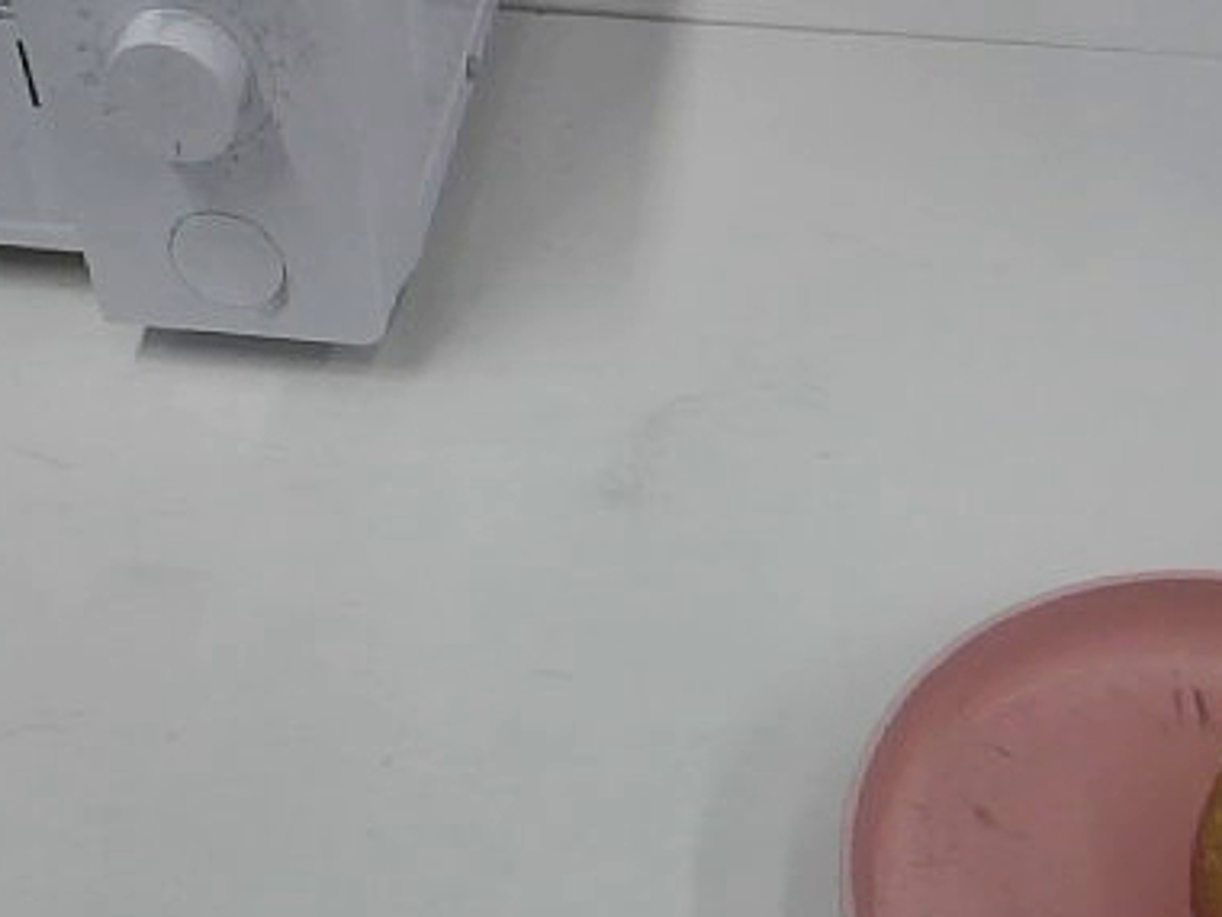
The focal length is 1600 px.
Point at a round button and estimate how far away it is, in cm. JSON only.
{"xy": [226, 262], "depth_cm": 50.6}
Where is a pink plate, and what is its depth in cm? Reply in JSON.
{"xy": [1027, 796], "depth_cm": 42.0}
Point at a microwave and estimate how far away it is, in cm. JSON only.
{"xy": [226, 136], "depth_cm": 45.3}
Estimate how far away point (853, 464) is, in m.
0.520
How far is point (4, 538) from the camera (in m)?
0.490
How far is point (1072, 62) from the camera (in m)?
0.683
